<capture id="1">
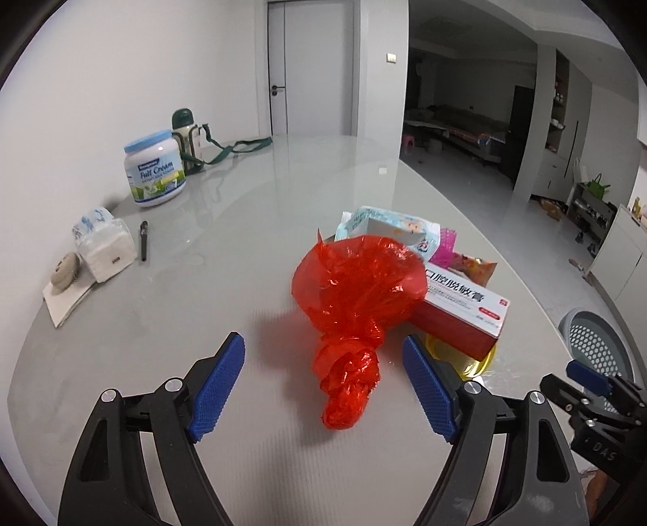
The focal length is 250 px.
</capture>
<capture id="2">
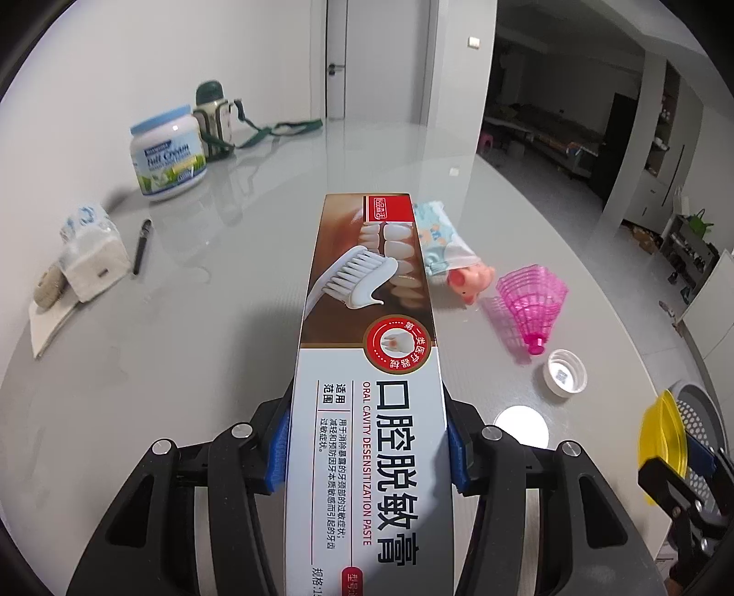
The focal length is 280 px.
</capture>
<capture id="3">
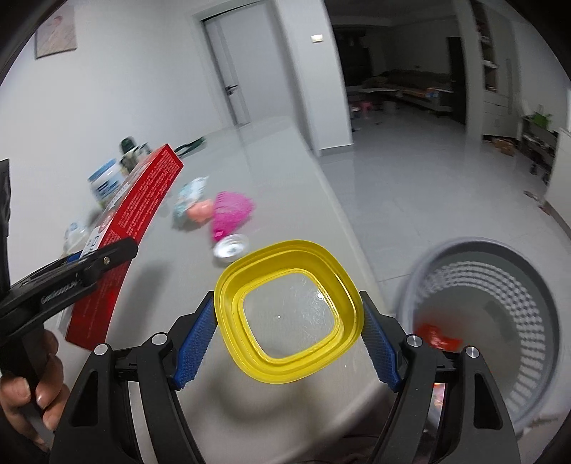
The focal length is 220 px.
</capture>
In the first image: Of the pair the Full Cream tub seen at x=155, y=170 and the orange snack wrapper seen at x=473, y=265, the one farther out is the Full Cream tub.
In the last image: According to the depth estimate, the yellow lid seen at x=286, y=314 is 0.197 metres from the camera.
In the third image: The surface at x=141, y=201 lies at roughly 0.167 metres from the camera.
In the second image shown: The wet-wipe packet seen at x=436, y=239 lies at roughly 0.233 metres from the camera.
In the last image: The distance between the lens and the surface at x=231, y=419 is 0.131 metres.
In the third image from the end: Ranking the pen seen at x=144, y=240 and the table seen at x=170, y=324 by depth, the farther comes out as the pen.
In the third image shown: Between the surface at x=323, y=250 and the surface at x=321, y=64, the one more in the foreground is the surface at x=323, y=250.
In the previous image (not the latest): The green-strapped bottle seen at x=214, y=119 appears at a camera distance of 0.452 metres.
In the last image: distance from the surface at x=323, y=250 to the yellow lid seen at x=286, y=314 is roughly 0.096 metres
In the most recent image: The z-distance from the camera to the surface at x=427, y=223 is 1.208 metres.
